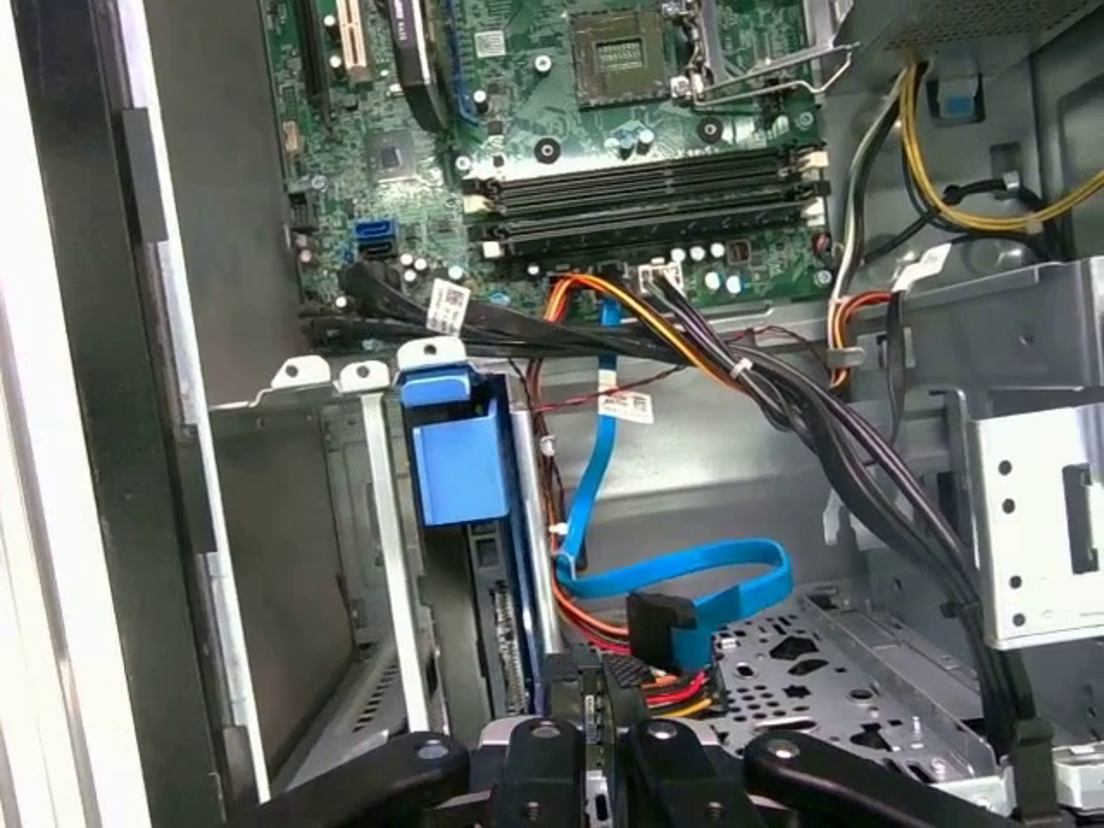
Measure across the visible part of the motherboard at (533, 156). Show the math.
Physical size ≈ 24.2 cm
Edges: (283, 156), (825, 156)
Apparent size = 825 - 283 = 542 px
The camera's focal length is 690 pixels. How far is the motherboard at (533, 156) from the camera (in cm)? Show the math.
Depth = focal length * physical size / apparent size = 690 * 24.2 / 542 = 30.8 cm
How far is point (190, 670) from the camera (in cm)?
16.3
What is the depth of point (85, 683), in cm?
34.2
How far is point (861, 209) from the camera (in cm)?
31.3
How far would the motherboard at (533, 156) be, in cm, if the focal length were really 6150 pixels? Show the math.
Depth = focal length * physical size / apparent size = 6150 * 24.2 / 542 = 274.6 cm
